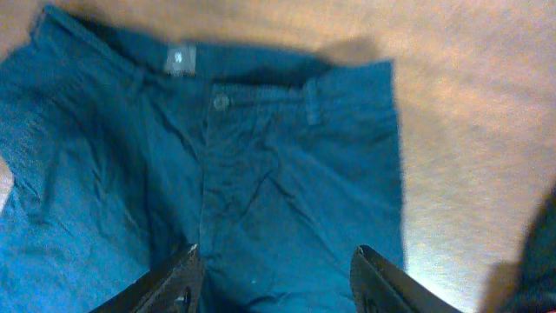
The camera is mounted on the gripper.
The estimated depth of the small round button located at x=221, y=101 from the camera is 29 cm.
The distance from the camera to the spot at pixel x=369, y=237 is 26 cm.
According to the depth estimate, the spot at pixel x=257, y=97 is 28 cm from the camera.
